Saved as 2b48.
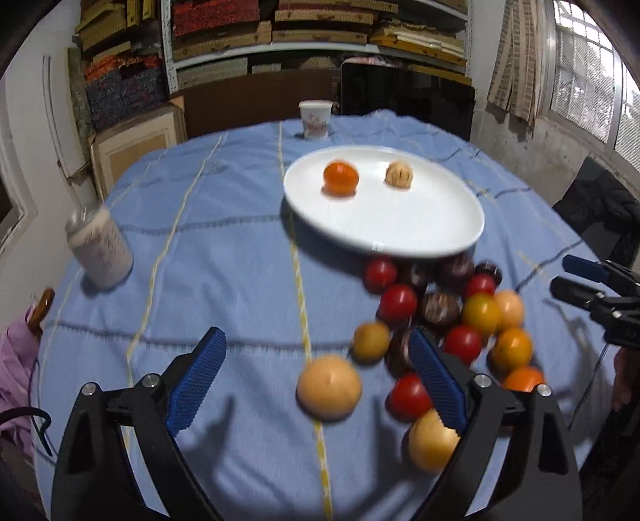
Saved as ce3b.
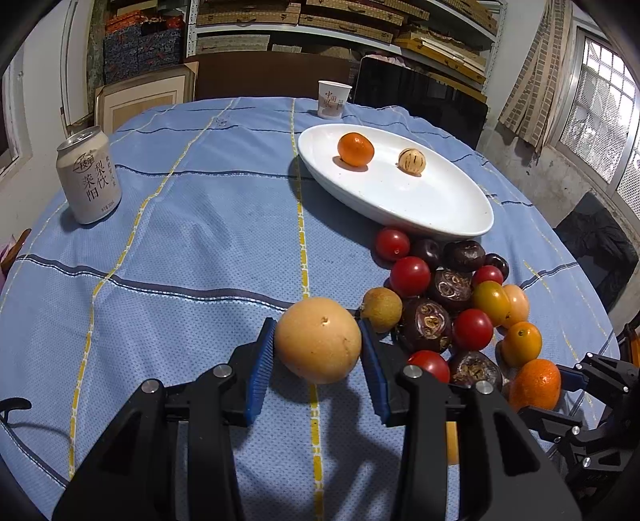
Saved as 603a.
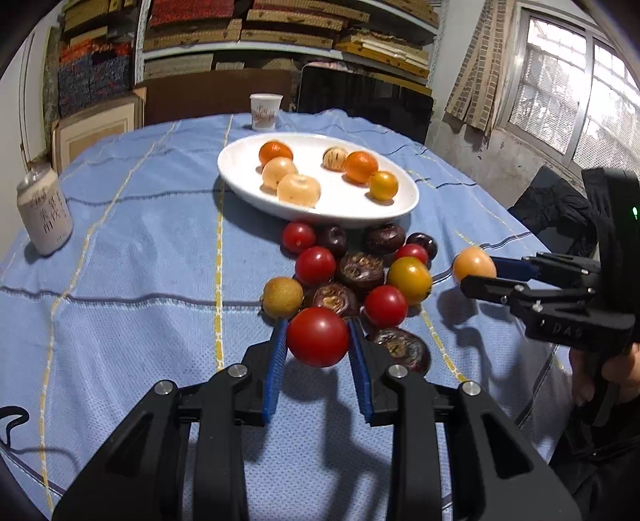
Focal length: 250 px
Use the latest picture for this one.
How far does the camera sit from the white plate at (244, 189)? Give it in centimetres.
20.6 cm
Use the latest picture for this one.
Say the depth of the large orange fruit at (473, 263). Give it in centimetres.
16.2 cm
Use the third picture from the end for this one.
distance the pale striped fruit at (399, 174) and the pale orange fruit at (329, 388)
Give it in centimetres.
29.0 cm
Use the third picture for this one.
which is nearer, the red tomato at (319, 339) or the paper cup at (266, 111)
the red tomato
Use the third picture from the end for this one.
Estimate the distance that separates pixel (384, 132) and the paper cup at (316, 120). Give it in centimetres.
18.1 cm
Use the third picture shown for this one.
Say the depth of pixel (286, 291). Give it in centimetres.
15.7 cm
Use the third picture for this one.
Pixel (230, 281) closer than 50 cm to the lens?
yes
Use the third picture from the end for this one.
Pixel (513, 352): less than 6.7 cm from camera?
no
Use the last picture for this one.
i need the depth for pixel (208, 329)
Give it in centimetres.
14.8 cm
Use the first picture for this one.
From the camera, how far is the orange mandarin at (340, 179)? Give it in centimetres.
28.6 cm
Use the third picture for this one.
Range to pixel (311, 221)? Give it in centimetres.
20.8 cm
